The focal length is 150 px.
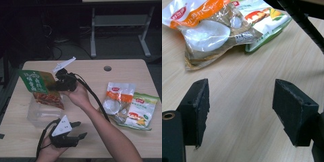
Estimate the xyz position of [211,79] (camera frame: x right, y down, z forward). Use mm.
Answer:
(-51, -2, 233)

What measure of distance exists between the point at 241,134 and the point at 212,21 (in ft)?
0.71

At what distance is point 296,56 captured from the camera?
0.962 feet

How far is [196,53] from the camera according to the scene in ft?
0.81

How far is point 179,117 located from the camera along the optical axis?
64mm

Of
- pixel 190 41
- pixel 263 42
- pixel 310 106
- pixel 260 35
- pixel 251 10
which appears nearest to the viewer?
pixel 310 106

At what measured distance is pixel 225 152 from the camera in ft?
0.53

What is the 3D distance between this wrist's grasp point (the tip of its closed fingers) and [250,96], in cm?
10.6

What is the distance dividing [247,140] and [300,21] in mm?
142

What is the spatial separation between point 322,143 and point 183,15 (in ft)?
1.10

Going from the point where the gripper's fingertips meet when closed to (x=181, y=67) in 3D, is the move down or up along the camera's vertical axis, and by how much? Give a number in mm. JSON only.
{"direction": "up", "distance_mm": 31}

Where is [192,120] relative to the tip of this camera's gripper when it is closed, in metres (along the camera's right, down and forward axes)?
(-0.024, 0.013, -0.042)

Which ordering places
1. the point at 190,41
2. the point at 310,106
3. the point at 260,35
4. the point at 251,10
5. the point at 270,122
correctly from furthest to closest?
the point at 251,10 > the point at 260,35 > the point at 190,41 > the point at 270,122 > the point at 310,106

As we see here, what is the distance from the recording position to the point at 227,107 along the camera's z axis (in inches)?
7.90

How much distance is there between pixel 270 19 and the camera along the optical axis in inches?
11.76

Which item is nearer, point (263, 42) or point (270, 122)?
point (270, 122)

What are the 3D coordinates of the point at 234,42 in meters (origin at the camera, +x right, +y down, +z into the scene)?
(-0.016, -0.068, 0.259)

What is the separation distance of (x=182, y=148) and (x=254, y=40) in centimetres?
24.4

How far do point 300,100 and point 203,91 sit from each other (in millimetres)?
54

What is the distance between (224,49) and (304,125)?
20.7cm

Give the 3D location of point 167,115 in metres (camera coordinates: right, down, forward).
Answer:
(-0.036, 0.016, 0.065)

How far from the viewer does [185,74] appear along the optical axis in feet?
0.77

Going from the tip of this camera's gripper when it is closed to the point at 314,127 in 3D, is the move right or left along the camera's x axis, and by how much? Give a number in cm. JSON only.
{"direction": "right", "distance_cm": 3.7}

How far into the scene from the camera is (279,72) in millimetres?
258

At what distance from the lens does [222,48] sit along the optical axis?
256 mm

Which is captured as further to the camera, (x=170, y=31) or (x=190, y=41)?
(x=170, y=31)

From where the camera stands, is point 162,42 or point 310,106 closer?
point 310,106
